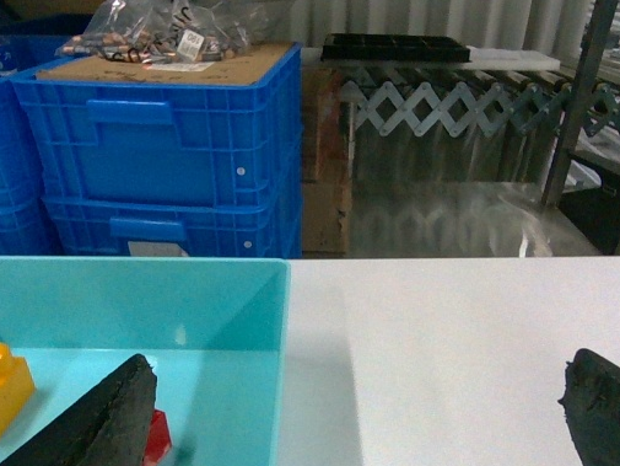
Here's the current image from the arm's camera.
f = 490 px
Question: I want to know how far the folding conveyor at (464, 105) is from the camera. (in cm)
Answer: 152.9 cm

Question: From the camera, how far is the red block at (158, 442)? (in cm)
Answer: 35.8 cm

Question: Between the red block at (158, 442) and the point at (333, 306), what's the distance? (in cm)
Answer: 24.3 cm

